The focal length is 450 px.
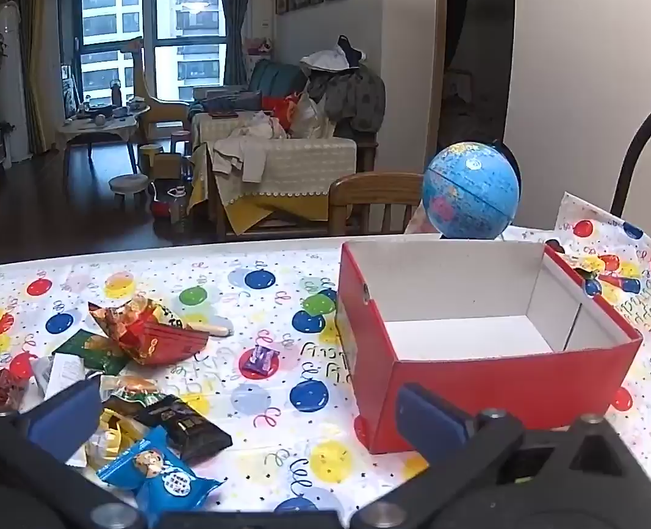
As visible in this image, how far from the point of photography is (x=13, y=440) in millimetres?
64

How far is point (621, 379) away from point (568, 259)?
343mm

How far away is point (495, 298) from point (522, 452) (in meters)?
0.53

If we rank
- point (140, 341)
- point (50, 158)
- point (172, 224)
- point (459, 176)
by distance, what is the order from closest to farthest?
point (140, 341) < point (459, 176) < point (172, 224) < point (50, 158)

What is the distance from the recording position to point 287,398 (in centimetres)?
42.7

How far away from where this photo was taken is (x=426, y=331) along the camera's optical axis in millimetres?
549

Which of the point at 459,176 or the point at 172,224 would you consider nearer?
the point at 459,176

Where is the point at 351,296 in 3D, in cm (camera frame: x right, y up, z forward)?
(2.7, -3.2, 46.8)

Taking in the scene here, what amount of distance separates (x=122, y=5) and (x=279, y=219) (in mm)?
3636

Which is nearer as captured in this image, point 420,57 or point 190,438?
point 190,438

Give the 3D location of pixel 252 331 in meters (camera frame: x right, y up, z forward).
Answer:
(-0.084, -0.078, 0.519)

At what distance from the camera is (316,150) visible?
2091 millimetres

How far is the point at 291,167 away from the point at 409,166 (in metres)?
0.68

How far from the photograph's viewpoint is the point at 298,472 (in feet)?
1.15

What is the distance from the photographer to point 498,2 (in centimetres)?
319.3

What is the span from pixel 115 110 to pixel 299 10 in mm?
1772

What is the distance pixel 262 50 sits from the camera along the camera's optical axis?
4.39m

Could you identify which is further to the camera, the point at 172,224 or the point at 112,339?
the point at 172,224

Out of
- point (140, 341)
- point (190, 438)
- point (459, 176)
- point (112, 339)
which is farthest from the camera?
point (459, 176)

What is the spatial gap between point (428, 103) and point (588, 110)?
4.517 ft

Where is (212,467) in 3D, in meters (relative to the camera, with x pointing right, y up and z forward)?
(-0.090, -0.169, 0.343)

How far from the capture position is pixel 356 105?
2129 mm

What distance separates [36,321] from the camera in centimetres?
48.9
